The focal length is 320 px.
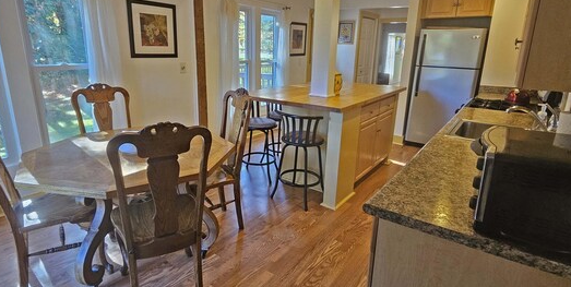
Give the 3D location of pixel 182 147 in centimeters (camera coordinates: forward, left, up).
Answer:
(139, 46, -2)

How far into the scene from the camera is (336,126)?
2667 millimetres

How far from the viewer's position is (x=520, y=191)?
799mm

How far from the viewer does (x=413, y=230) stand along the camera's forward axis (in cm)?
101

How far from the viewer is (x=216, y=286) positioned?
1.89 meters

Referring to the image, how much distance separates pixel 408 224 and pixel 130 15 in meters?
3.31

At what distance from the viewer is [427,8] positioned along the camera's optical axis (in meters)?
4.28

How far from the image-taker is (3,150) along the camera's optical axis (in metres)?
2.56

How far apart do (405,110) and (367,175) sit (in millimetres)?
1634

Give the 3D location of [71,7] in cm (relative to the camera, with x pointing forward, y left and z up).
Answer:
(277, 198, 126)

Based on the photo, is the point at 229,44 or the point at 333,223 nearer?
the point at 333,223

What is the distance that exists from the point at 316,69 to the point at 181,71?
5.77 feet

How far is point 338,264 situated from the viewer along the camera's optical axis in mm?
2134

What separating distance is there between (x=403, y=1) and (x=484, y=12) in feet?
3.81

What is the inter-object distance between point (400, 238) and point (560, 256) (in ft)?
1.23

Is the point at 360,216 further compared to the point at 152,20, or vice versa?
the point at 152,20

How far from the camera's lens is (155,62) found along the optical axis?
348 cm

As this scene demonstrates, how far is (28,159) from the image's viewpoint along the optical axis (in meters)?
1.73

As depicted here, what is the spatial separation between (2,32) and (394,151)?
4.44 meters

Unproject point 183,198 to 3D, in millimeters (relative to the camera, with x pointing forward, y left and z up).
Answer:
(1855, 606, -323)

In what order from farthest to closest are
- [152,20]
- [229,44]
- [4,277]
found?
[229,44], [152,20], [4,277]

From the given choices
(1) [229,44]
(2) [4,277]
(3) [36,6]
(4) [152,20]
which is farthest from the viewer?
(1) [229,44]

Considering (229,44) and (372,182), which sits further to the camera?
(229,44)
